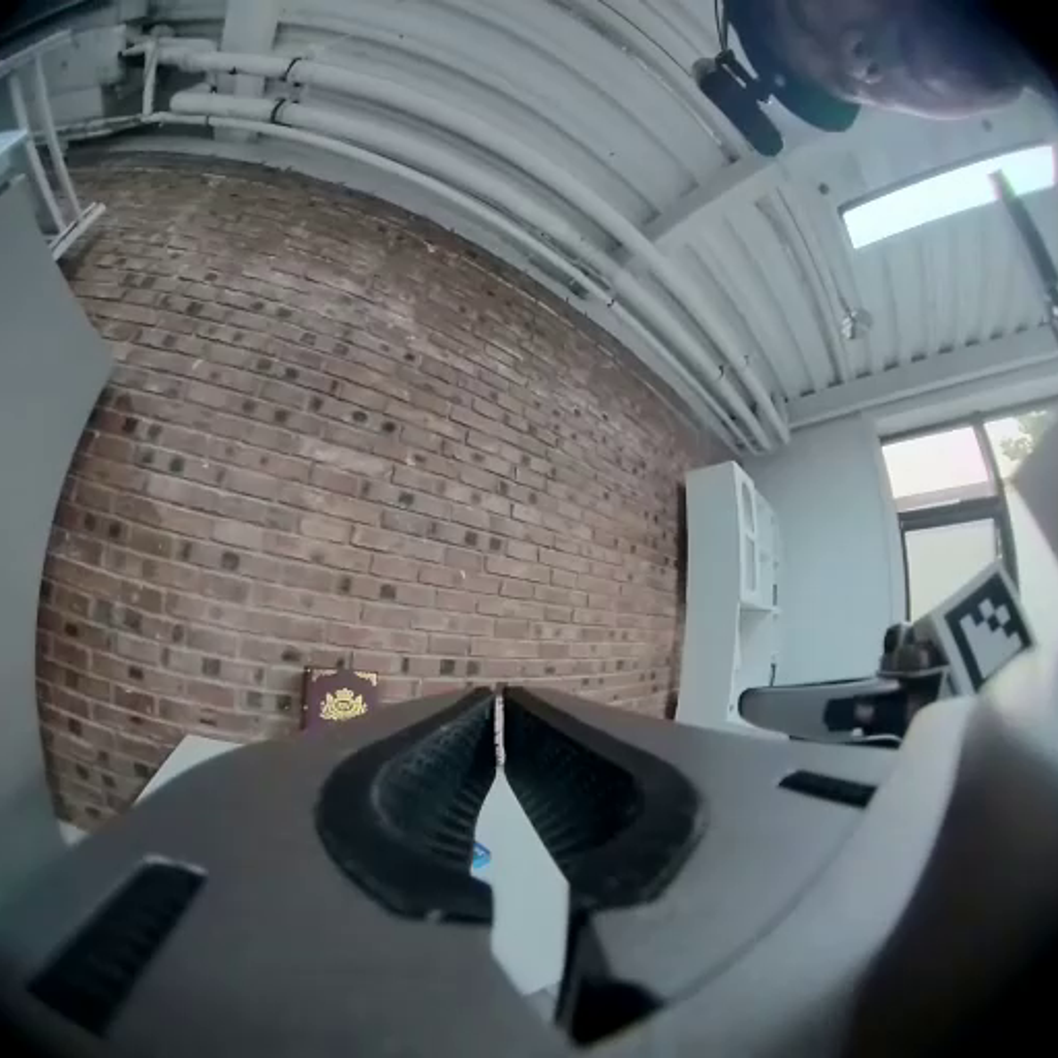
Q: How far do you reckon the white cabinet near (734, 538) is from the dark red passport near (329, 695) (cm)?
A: 157.1 centimeters
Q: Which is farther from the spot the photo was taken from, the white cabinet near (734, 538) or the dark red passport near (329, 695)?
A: the white cabinet
